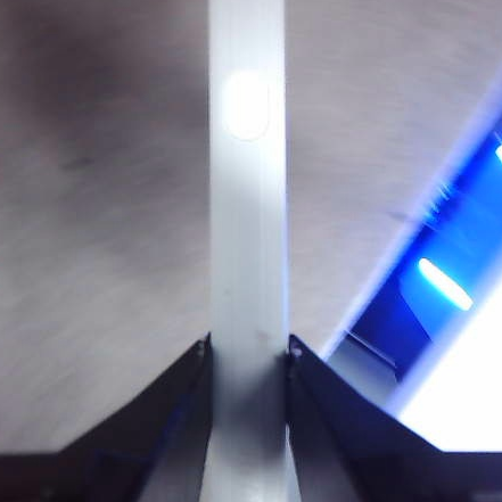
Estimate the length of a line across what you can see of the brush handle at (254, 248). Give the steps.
Physical size ≈ 1.7 cm
Opposite edges: (211, 248), (287, 248)
Apparent size = 287 − 211 = 76 px
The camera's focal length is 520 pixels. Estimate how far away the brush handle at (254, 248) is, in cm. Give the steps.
Depth = focal length × physical size / apparent size = 520 × 1.7 / 76 = 11.6 cm
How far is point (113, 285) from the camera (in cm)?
26.2
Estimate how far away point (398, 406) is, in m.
0.266
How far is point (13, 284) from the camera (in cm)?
26.5
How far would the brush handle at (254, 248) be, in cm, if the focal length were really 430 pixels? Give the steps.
Depth = focal length × physical size / apparent size = 430 × 1.7 / 76 = 9.6 cm
